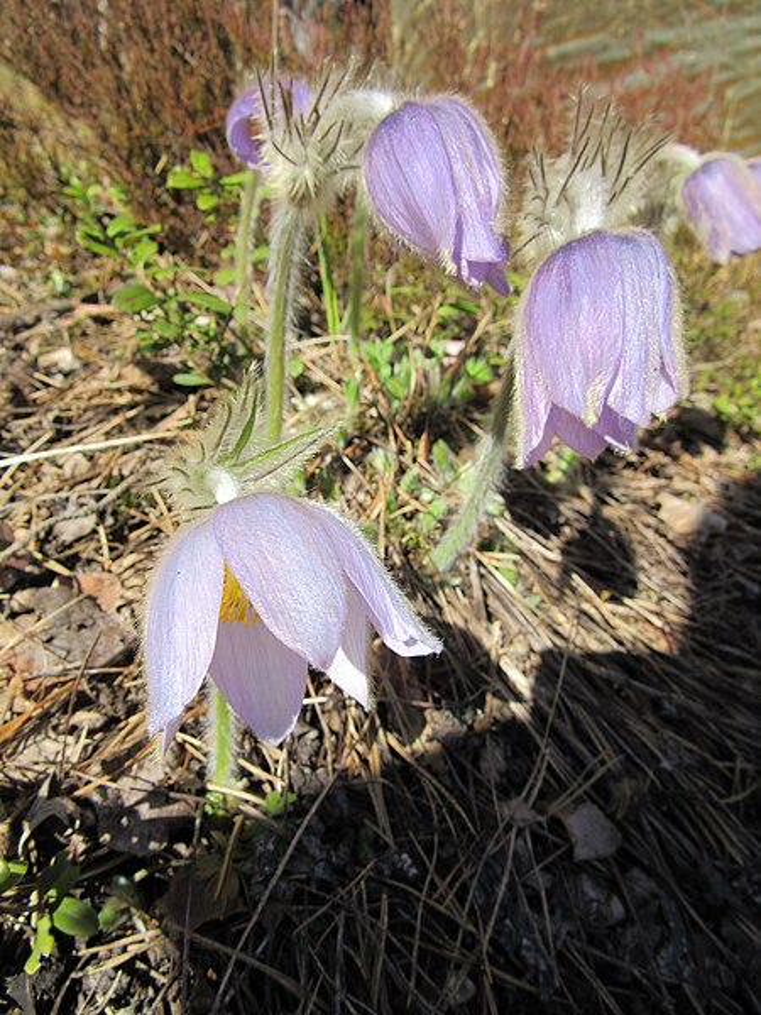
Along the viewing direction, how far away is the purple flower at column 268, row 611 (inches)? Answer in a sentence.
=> The depth at the purple flower at column 268, row 611 is 5.7 inches.
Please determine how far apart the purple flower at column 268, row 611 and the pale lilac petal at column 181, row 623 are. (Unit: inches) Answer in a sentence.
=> The pale lilac petal at column 181, row 623 lies at a distance from the purple flower at column 268, row 611 of about 0.5 inches.
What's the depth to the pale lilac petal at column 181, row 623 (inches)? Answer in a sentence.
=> The camera is separated from the pale lilac petal at column 181, row 623 by 5.8 inches.
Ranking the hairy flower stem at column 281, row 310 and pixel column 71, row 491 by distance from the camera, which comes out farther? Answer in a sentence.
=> As for the hairy flower stem at column 281, row 310 and pixel column 71, row 491, the farther away is pixel column 71, row 491.
